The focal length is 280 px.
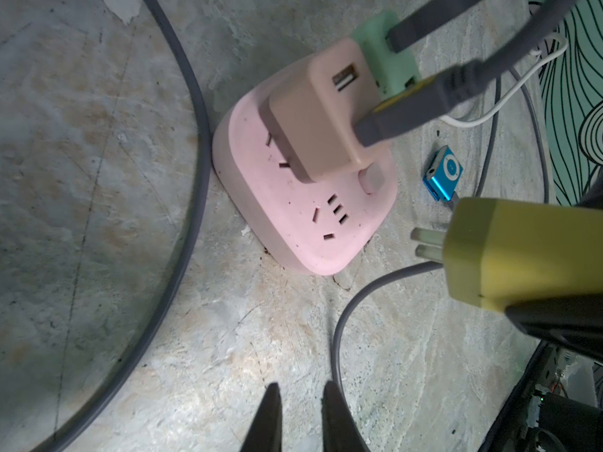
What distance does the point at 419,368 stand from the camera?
0.237 m

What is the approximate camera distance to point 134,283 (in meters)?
0.125

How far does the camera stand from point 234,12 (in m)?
0.161

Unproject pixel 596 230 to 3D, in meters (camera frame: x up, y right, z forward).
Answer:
(-0.001, 0.085, 0.080)

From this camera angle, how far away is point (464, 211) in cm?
10.1

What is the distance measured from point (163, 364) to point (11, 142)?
0.103 m

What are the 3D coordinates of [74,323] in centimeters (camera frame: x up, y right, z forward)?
(-3.7, -9.2, 11.3)

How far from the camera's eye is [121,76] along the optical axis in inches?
5.03

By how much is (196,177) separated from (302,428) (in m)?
0.152

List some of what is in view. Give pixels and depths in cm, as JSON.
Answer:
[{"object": "pink power strip", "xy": [298, 220], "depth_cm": 13.9}, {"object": "beige adapter", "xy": [323, 120], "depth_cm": 10.1}, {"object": "green adapter", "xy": [387, 59], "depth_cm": 11.0}]

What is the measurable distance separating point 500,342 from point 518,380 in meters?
0.071

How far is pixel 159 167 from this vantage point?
13.4 cm

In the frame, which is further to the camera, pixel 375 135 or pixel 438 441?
pixel 438 441

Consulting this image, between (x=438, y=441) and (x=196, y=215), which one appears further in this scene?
(x=438, y=441)

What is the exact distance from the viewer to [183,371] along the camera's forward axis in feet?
0.440

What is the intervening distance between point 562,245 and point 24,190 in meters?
0.185

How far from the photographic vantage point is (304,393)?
0.171m

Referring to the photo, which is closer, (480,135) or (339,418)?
(339,418)
